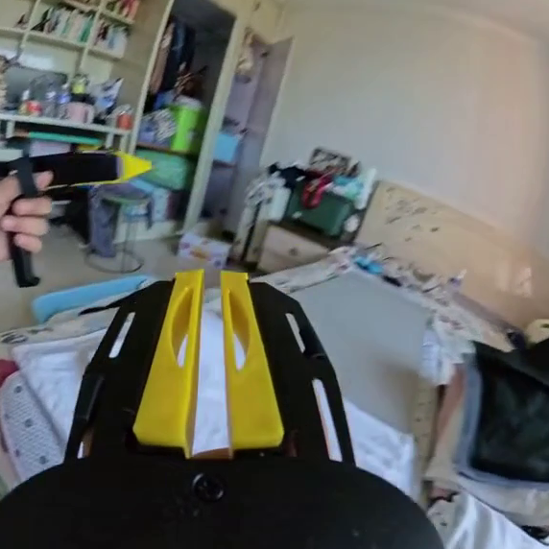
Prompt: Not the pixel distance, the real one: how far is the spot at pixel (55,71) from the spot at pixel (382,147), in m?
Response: 3.76

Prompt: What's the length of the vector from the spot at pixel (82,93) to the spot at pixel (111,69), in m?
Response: 0.64

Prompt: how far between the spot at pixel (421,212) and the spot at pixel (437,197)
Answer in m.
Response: 0.27

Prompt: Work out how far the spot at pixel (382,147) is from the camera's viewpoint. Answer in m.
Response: 2.95

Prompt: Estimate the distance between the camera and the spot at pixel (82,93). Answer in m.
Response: 2.05

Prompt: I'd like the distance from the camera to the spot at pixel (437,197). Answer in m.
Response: 2.76

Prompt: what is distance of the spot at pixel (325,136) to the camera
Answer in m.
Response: 3.22

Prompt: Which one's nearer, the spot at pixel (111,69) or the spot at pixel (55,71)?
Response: spot at pixel (55,71)

